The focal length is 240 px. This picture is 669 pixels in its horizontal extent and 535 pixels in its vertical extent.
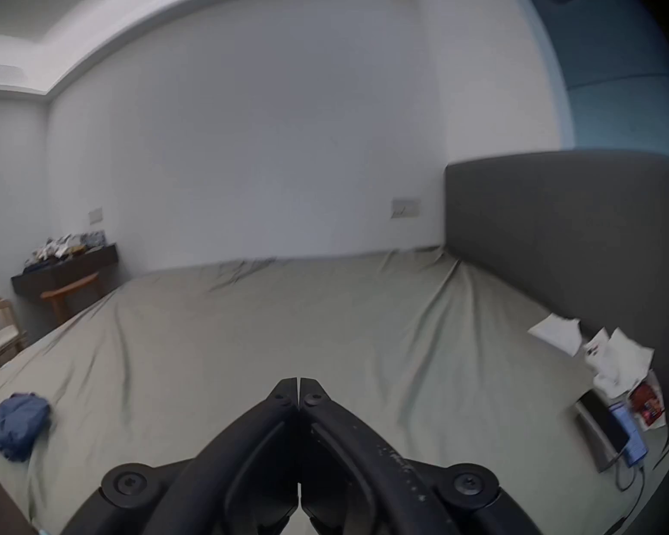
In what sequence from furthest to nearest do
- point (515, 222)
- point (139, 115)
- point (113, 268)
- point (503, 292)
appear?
point (113, 268) > point (139, 115) > point (503, 292) > point (515, 222)

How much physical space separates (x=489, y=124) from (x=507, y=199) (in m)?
0.394

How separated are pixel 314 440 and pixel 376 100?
1560 millimetres

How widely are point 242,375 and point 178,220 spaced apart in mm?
1243

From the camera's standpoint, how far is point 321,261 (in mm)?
1428

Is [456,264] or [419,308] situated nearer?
[419,308]

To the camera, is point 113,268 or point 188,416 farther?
point 113,268

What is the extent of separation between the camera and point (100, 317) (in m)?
0.709

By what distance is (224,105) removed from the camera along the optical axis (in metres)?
1.146

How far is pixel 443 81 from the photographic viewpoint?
1123mm

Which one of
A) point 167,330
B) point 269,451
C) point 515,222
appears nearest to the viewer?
point 269,451

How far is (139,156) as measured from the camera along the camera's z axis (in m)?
1.159

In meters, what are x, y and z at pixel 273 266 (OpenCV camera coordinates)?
(-0.350, -0.006, 1.369)

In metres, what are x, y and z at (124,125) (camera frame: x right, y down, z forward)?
(-1.414, -1.023, 1.074)

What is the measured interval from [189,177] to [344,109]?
1.004 meters

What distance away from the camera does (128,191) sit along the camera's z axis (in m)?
1.209

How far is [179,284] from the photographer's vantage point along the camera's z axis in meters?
1.105

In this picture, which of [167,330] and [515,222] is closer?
[167,330]

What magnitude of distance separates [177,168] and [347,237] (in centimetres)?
114.3

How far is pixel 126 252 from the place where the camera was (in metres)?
1.318

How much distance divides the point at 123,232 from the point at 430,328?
6.275ft

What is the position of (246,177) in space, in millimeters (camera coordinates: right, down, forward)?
(-491, -520, 1282)

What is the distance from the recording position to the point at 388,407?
0.403 m
